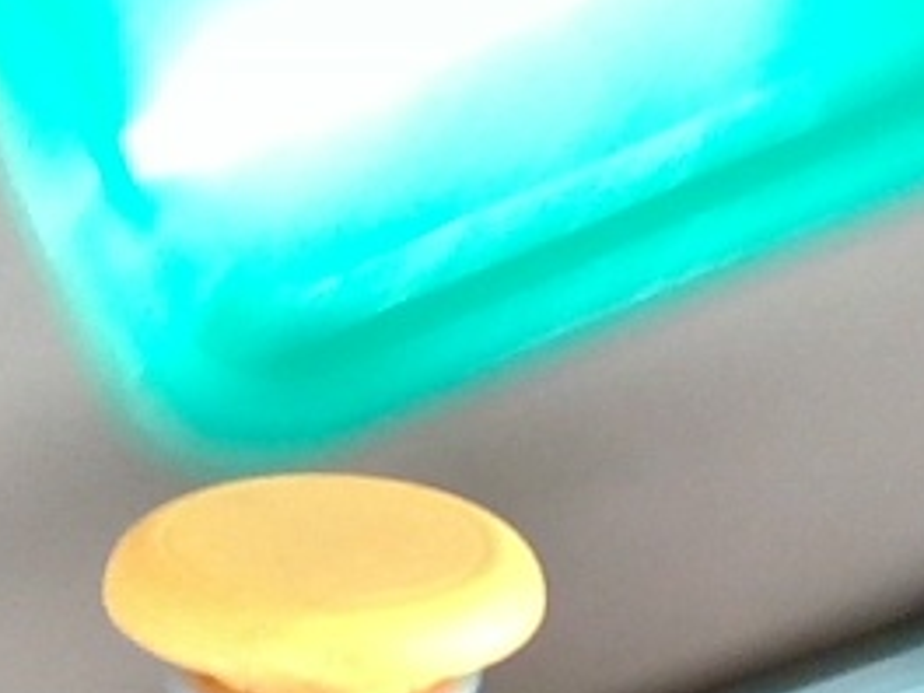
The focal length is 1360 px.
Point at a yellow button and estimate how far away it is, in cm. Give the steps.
Position in the image: (323, 600)
Edge pixels: (114, 616), (540, 586)
Apparent size = sqrt((540 - 114)^2 + (616 - 586)^2) = 427 px
Actual size ≈ 4.2 cm
Distance from the camera = focal length * actual size / apparent size = 1360 * 4.2 / 427 = 13.4 cm
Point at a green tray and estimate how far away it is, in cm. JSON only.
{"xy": [418, 12], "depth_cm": 25.2}
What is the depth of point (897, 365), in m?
0.265
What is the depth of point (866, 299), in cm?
26.3
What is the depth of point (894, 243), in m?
0.261
